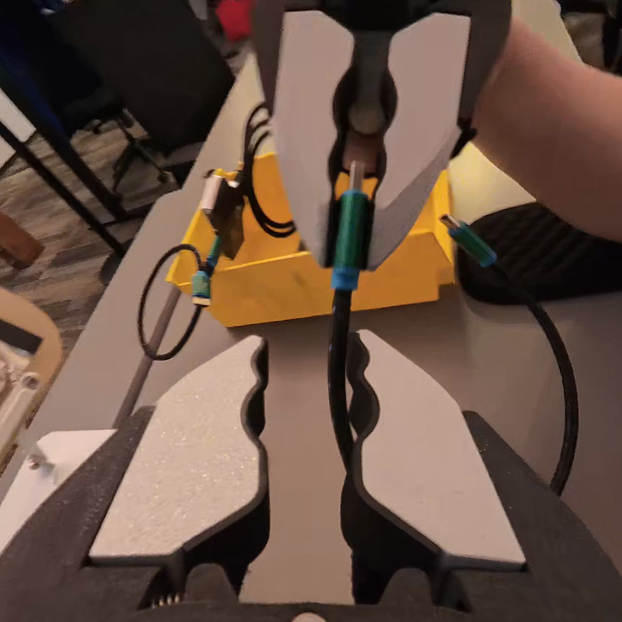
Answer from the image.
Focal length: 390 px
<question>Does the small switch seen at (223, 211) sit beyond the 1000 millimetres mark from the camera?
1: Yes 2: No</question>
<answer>2</answer>
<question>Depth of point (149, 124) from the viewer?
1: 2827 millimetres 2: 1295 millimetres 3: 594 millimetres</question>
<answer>2</answer>
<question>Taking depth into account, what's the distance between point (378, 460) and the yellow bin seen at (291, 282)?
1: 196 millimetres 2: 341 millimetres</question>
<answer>2</answer>
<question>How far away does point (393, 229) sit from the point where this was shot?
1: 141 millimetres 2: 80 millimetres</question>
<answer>1</answer>
